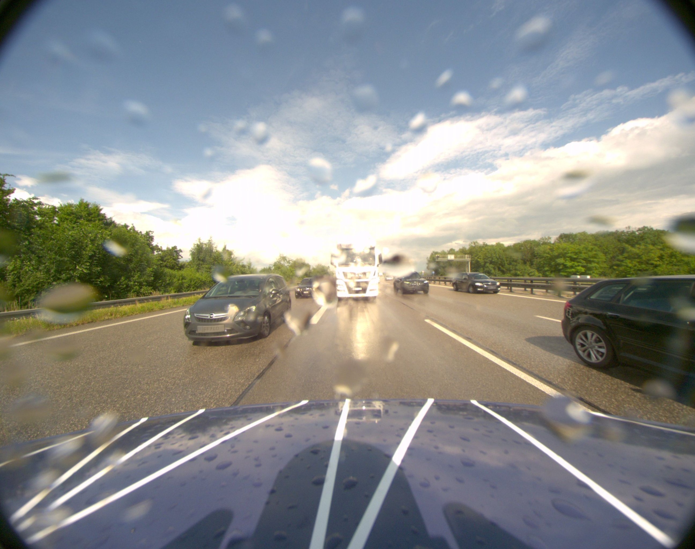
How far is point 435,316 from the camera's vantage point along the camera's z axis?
895 centimetres

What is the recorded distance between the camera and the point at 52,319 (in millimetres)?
8618

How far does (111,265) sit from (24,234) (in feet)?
18.1

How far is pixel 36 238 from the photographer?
47.5ft

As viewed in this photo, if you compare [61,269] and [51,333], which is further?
[61,269]

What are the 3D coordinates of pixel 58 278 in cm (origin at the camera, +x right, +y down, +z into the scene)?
(-1441, 6, 1211)

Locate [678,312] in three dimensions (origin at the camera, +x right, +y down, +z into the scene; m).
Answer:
(4.01, 0.43, 2.97)

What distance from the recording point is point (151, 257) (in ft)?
55.4

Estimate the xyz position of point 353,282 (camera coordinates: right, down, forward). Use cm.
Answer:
(26, 30, 1380)

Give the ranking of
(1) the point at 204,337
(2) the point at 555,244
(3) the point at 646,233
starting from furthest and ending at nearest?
(3) the point at 646,233, (2) the point at 555,244, (1) the point at 204,337

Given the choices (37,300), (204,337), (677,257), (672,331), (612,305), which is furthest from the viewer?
(677,257)

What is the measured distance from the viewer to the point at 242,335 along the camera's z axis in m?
5.45

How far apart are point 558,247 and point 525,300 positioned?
52437 mm

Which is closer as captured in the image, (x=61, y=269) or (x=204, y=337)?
(x=204, y=337)

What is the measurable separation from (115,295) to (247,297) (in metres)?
12.7

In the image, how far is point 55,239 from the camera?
49.6 ft

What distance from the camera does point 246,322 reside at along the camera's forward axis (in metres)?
5.47

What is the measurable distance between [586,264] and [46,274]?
231ft

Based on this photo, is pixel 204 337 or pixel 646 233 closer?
pixel 204 337

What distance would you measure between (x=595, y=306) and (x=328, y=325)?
20.4 feet

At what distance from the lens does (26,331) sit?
775 cm

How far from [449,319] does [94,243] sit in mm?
18151

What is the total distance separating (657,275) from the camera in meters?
39.4
